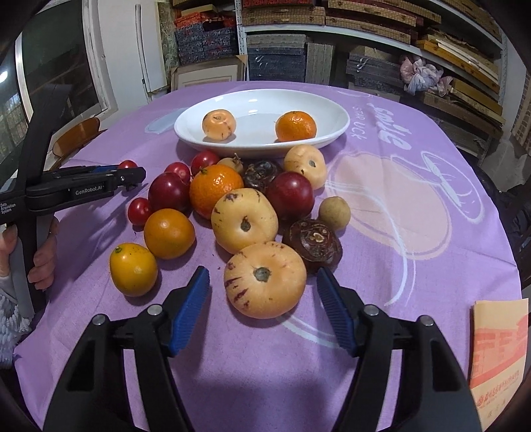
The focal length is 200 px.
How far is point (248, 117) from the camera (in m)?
0.317
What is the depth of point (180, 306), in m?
0.077
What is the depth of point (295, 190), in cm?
14.4
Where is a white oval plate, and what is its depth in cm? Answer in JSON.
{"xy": [257, 110], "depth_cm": 34.1}
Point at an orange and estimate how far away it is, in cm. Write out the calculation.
Pixel: (212, 182)
Opposite edges: (192, 206), (232, 168)
Size in pixels = √((232 - 192)² + (206 - 168)²) = 55 px
True size ≈ 4.4 cm
Depth = focal length · true size / size in pixels = 200 · 4.4 / 55 = 16.0 cm
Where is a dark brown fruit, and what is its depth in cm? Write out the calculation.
Pixel: (318, 245)
Opposite edges: (295, 222), (334, 266)
Size in pixels = √((334 - 295)² + (266 - 222)²) = 59 px
True size ≈ 4.0 cm
Depth = focal length · true size / size in pixels = 200 · 4.0 / 59 = 13.6 cm
